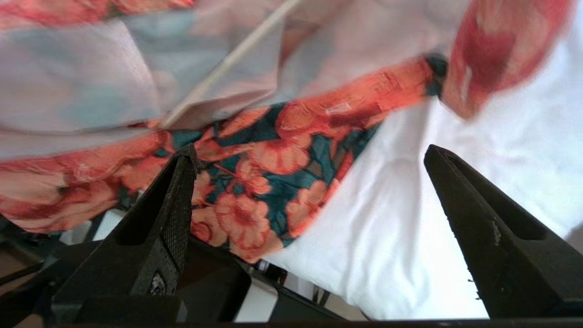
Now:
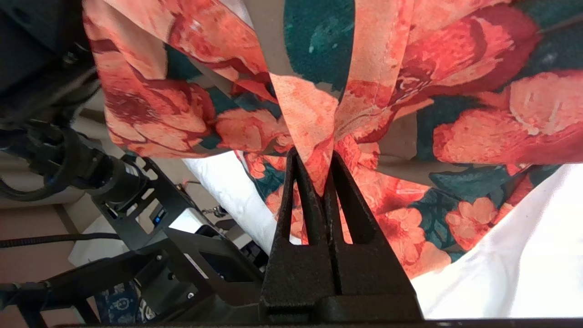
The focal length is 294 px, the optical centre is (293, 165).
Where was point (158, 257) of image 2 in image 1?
[51, 285]
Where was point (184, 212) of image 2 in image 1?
[105, 220]
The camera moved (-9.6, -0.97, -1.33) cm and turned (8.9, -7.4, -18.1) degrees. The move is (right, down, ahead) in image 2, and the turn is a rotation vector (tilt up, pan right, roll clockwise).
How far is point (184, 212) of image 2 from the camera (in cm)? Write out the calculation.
Same point in image 1: (105, 220)
Lens distortion: small
Without the rotation = (105, 220) rotated by (-8.9, 7.4, 18.1) degrees = (136, 209)
Shift in x = 136 - 184 = -48 px
Pixels from centre = 136 - 293 = -157 px
Depth = (focal length * move right - pixels from centre * move ahead) / shift = (294 * (-9.6) - (-157) * (-1.33)) / (-48) = (-2822.4 - 208.81) / (-48) = -3031.21 / (-48) = 63.2 cm
